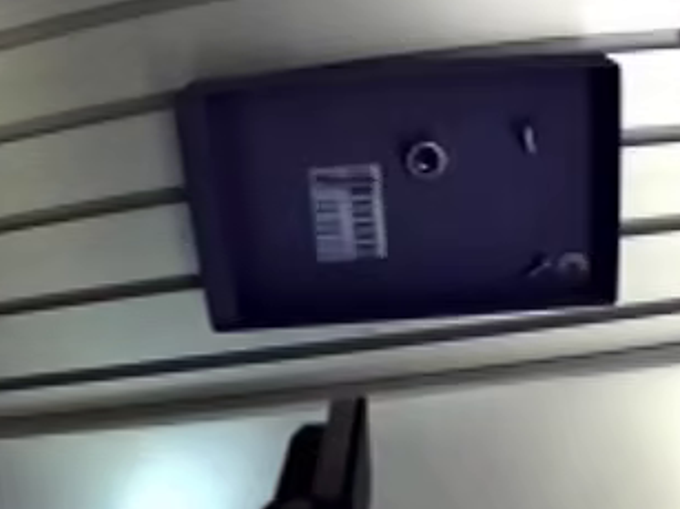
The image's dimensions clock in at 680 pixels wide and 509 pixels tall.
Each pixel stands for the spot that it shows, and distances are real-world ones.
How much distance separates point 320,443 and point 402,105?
288 mm

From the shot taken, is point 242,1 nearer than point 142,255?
Yes

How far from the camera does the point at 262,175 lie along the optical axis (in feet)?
1.410

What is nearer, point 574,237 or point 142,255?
point 574,237

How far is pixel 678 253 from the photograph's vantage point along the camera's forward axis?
43.6 cm

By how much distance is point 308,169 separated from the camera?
42.7 cm

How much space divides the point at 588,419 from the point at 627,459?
0.132 ft

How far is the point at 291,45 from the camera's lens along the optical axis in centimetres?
40.9

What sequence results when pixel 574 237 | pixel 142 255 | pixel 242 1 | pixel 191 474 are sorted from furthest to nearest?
pixel 191 474
pixel 142 255
pixel 574 237
pixel 242 1

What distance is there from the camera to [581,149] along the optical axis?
16.23 inches

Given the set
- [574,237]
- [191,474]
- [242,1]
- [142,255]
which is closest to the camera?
[242,1]

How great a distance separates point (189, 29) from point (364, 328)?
0.187 meters

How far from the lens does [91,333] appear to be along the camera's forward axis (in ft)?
1.568

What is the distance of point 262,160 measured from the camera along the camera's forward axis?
426mm

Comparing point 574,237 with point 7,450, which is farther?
point 7,450

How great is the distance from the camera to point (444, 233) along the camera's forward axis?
17.13 inches

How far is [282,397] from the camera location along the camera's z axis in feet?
1.583

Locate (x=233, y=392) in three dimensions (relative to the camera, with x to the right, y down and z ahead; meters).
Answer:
(-0.062, 0.079, 0.487)

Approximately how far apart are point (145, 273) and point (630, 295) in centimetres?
26.7

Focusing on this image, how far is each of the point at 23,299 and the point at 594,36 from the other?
1.141 feet

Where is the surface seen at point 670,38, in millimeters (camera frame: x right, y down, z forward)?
(165, -113, 401)

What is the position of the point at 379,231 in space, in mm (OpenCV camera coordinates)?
(20, -12, 437)

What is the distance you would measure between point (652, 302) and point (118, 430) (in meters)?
0.319
